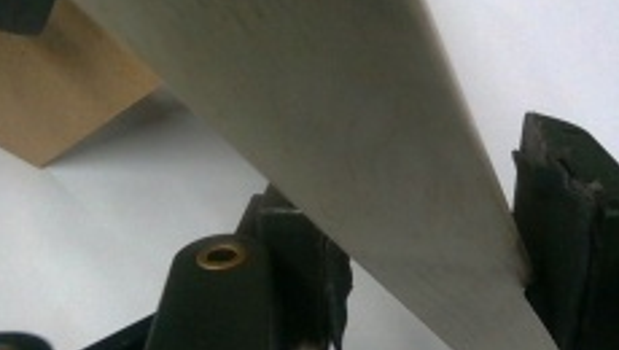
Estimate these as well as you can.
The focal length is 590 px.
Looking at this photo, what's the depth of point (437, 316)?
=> around 0.09 m
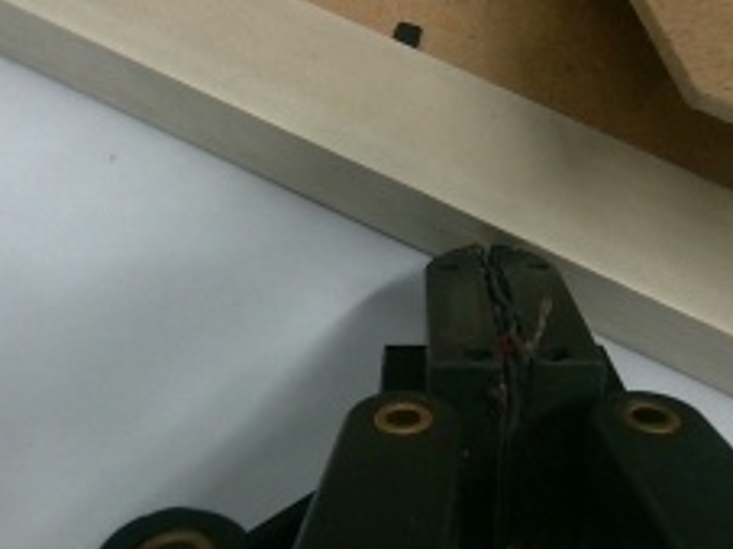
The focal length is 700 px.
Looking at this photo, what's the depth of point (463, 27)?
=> around 0.15 m
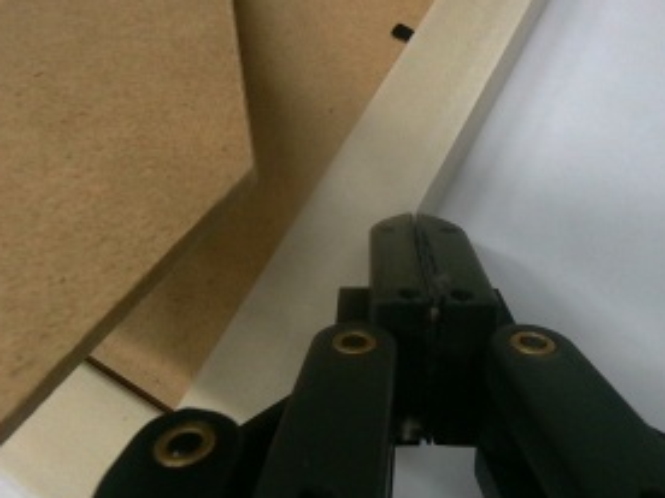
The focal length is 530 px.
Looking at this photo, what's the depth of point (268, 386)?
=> around 0.10 m
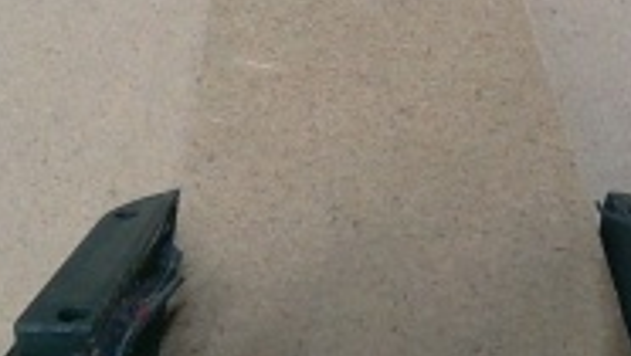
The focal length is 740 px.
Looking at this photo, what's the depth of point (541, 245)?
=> around 0.11 m
